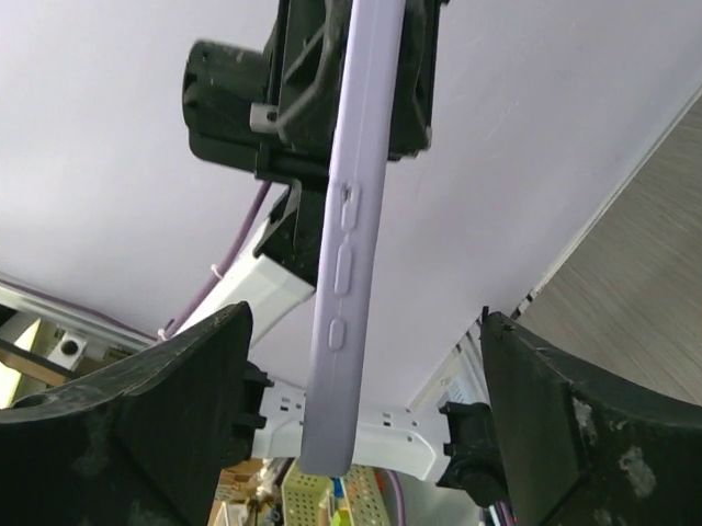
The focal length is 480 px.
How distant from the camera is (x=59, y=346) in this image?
2.435 ft

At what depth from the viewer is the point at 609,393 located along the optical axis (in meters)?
0.078

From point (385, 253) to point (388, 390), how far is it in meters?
0.272

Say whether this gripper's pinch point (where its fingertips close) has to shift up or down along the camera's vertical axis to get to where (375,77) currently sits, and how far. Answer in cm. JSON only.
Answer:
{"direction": "up", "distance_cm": 5.8}

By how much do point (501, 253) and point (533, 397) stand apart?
0.680m

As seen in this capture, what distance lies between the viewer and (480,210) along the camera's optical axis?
0.712 m

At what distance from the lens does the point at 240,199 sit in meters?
0.691

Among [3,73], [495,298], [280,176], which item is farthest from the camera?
[495,298]

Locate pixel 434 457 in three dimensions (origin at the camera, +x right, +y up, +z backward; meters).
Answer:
(0.083, -0.192, -0.462)

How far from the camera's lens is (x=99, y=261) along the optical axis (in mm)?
728

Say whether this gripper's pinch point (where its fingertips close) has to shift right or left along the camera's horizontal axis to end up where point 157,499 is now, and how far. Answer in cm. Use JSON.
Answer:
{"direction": "left", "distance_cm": 3.9}

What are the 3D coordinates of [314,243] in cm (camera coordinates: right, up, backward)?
(-2.3, 1.3, -31.2)

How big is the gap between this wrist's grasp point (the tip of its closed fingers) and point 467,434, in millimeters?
386

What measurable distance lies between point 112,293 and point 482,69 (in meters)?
0.638

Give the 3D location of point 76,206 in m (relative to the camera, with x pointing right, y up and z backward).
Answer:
(-0.390, 0.080, -0.689)

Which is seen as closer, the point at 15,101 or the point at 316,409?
the point at 316,409

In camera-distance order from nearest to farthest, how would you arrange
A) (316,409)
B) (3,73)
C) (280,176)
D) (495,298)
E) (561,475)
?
(561,475) < (316,409) < (280,176) < (3,73) < (495,298)

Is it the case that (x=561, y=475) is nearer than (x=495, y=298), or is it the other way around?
(x=561, y=475)

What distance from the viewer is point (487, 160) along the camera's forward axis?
0.678m

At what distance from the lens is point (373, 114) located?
0.342ft

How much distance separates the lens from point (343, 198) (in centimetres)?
10.6

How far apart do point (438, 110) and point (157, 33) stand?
14.57 inches

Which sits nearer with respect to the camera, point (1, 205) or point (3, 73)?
point (3, 73)

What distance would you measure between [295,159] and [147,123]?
428 millimetres

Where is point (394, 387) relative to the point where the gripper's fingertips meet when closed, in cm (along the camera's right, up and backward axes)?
(7.6, -20.8, -70.4)

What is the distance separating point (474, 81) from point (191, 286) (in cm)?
51.5

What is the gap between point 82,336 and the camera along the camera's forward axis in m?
0.755
